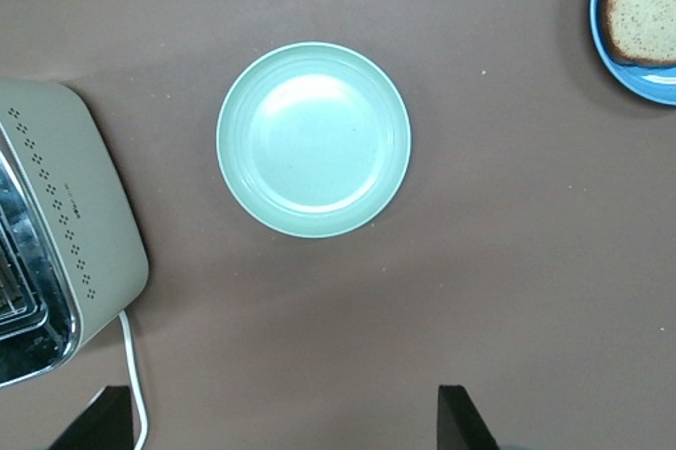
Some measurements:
The lateral offset of the blue plate at (313,127) from the gripper fingertips is 3mm right.
Measured along the approach axis, the fingertips are short of the toaster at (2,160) by 222mm.
The lateral move that lines the hand up with the toaster is 225mm left.
Along where the gripper points, the separation between its tips and the blue plate at (313,127) is 390mm.
In the gripper's frame, the toaster sits relative to its pointing line, up or down, at 72mm up.
